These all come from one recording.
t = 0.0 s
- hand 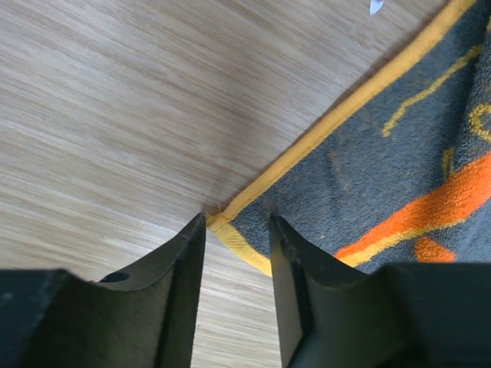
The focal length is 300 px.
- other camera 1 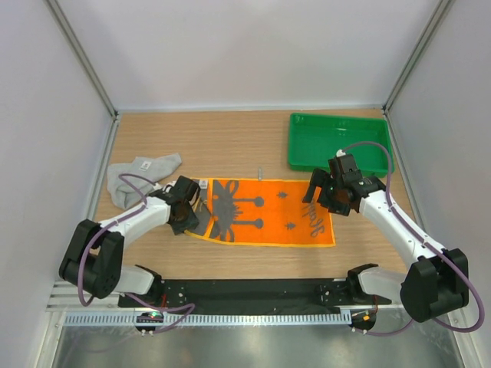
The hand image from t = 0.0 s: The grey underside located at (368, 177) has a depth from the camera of 141mm.
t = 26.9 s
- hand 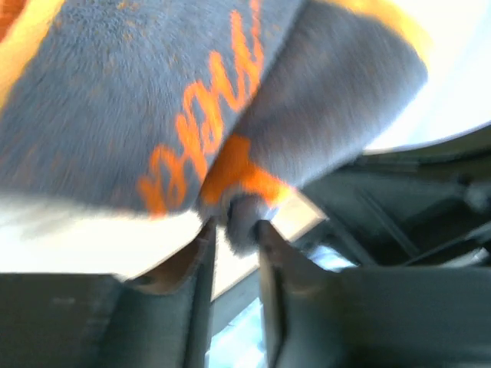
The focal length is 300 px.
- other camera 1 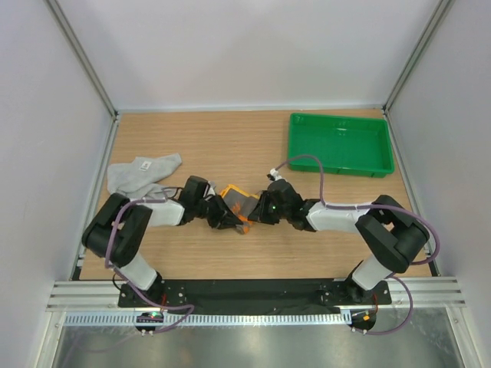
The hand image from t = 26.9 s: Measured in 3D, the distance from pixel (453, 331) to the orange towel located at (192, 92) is 104mm.
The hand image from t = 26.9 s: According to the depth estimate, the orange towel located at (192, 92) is 112mm from the camera.
